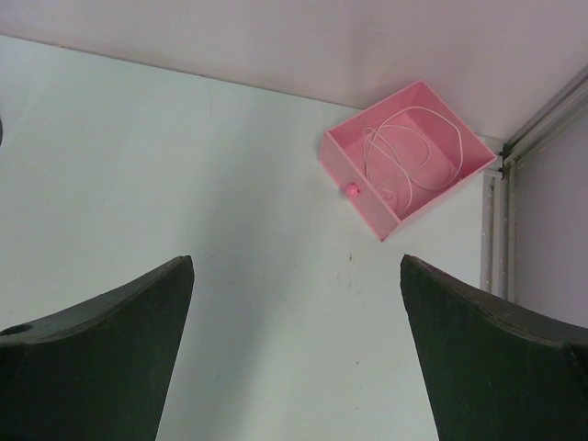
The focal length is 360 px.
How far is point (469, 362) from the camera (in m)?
0.090
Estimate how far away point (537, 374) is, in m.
0.064
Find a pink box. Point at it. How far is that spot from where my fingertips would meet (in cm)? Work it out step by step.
Where the fingertips would meet: pixel (295, 263), depth: about 14.9 cm
Pink box: pixel (421, 152), depth: about 52.9 cm
Ahead = object depth - fingertip depth = 52.9 - 14.9 = 38.0 cm
Right of the fingertips: about 18.2 cm
Down from the fingertips: about -12.2 cm
Total distance = sqrt(ahead^2 + right^2 + down^2) = sqrt(38.0^2 + 18.2^2 + (-12.2)^2) = 43.9 cm
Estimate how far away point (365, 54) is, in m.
0.480
